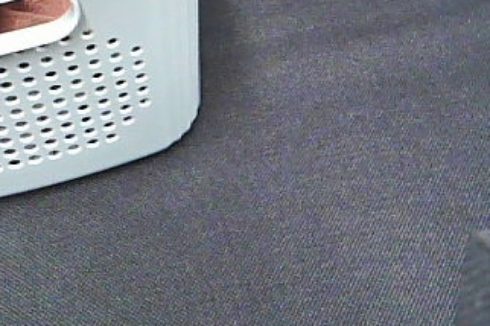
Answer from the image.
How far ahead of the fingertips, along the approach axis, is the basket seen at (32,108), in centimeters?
The basket seen at (32,108) is 23.8 cm ahead.
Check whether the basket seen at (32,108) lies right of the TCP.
no
